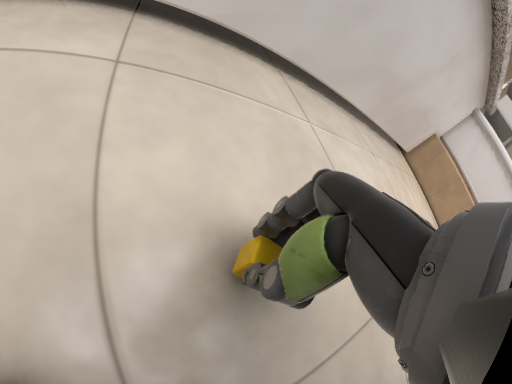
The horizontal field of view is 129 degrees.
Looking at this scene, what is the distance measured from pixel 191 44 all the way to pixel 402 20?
0.602m

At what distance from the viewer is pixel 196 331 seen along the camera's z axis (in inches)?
5.75

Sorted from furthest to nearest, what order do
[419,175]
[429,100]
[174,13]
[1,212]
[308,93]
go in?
1. [419,175]
2. [429,100]
3. [308,93]
4. [174,13]
5. [1,212]

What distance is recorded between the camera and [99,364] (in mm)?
92

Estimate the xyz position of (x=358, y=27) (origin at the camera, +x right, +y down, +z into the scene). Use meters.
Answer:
(0.277, -0.444, 0.460)

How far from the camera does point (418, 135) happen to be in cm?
119.5

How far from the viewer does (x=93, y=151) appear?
0.534 ft

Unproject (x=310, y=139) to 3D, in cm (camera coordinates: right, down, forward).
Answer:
(10.9, -10.5, 43.9)

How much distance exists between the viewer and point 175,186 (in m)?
0.201

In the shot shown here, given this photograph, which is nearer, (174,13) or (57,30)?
(57,30)

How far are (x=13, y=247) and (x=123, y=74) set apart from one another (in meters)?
0.229

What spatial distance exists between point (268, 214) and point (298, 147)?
0.794 ft

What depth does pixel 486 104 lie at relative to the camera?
0.991 meters

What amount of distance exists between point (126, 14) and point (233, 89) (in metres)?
0.277

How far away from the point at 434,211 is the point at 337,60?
131.3cm

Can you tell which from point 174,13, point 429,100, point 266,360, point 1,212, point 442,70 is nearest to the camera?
point 1,212

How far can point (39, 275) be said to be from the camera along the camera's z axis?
0.311 ft

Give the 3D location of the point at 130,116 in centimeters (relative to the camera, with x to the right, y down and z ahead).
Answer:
(-13.1, -7.9, 20.5)

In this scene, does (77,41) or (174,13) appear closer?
(77,41)

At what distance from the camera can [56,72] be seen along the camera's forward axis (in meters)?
0.162

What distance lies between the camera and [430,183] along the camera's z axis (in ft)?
4.170

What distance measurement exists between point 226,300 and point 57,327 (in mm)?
135

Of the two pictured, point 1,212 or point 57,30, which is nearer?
point 1,212
